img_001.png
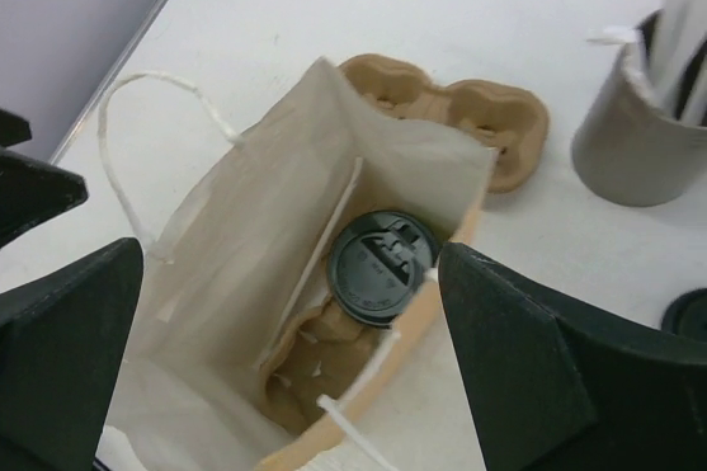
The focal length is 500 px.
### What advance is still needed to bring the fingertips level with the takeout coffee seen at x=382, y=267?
Moving straight along its axis, the tool tip reaches the level of the takeout coffee seen at x=382, y=267 after 11.2 centimetres.

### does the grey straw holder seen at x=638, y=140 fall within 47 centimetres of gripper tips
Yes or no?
Yes.

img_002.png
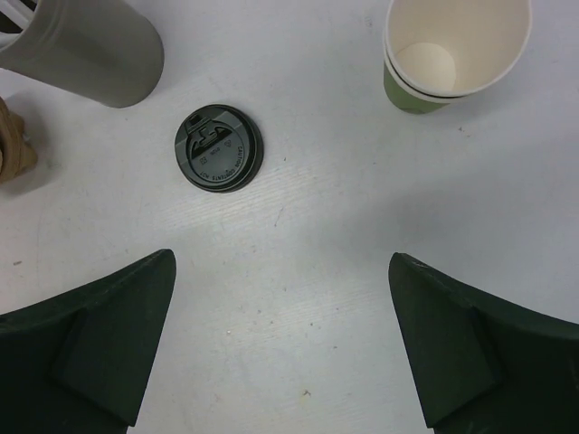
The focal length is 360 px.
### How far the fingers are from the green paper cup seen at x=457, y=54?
The gap between the jaw tips and the green paper cup seen at x=457, y=54 is about 29.0 centimetres.

